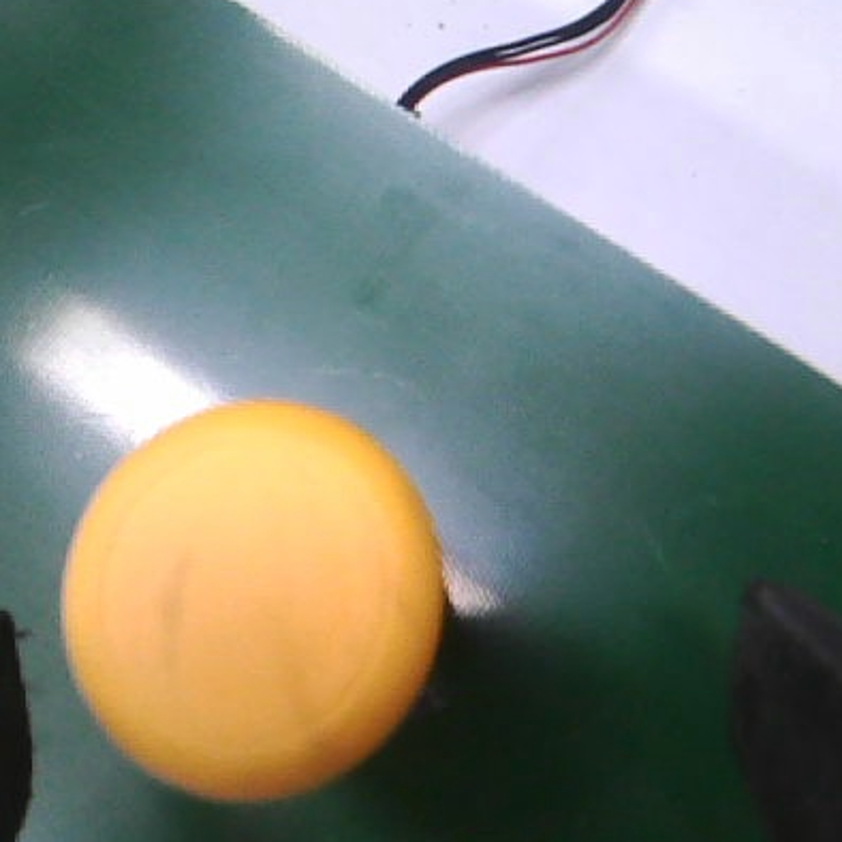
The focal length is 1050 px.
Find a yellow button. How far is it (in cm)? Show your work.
Position in the image: (253, 603)
Edge pixels: (92, 709), (417, 492)
Apparent size = sqrt((417 - 92)^2 + (709 - 492)^2) = 391 px
Real size: about 3.8 cm
Depth = focal length * real size / apparent size = 1050 * 3.8 / 391 = 10.2 cm
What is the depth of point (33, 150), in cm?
19.6
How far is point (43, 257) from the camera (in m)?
0.191
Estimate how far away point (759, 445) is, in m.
0.175
